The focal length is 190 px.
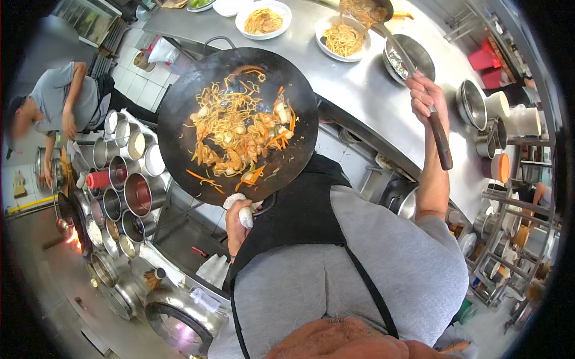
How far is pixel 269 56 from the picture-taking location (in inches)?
17.75

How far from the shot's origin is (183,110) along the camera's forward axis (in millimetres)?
468

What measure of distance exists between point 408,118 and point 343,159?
2.772 feet

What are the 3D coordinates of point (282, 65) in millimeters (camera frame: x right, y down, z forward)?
(-6, -303, 459)

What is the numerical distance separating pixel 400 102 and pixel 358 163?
2.853ft

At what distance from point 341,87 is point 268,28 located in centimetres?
32.8

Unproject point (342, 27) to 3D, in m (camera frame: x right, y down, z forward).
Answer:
(0.203, -0.510, 0.474)

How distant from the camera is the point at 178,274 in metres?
0.605

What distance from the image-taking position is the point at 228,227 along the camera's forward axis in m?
0.391

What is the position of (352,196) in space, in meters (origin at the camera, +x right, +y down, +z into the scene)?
(0.128, 0.045, 0.336)

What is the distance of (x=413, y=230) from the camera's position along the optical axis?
20.7 cm

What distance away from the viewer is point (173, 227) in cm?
99.5

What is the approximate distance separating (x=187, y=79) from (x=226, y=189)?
349 millimetres

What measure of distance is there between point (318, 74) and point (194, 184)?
504 mm

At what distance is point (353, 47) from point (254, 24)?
13.91 inches

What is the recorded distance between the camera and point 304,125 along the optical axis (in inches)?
18.66

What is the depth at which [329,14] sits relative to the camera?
0.477 meters

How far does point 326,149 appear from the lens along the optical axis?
1.384 metres
